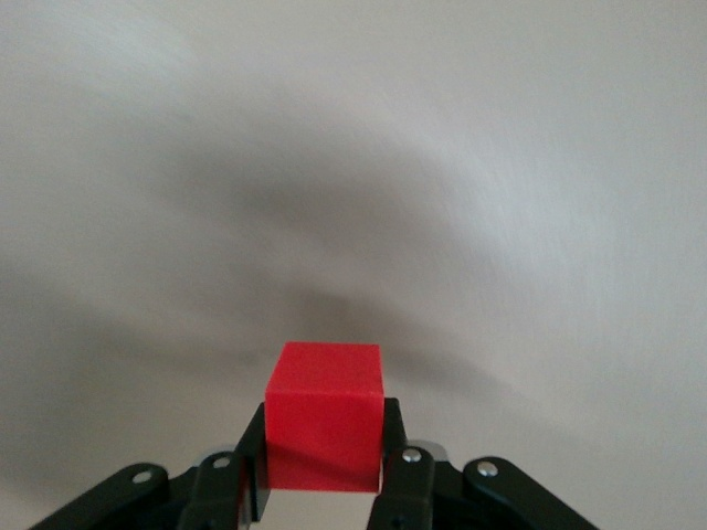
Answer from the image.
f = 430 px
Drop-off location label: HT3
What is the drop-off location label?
The drop-off location label is HT3.

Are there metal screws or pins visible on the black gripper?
Yes, round silver-coloured fasteners can be seen on its joints.

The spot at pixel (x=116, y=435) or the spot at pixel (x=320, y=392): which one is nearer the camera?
the spot at pixel (x=320, y=392)

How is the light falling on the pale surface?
The light is soft and uneven, with blurry shadows and a few brighter patches.

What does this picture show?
A black two-fingered gripper is holding a red block in front of a plain, pale grey surface.

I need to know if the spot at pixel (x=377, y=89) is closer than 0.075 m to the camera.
no

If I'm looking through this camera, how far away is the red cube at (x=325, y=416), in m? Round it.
roughly 0.13 m

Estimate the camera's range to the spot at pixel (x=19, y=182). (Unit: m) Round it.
roughly 0.21 m

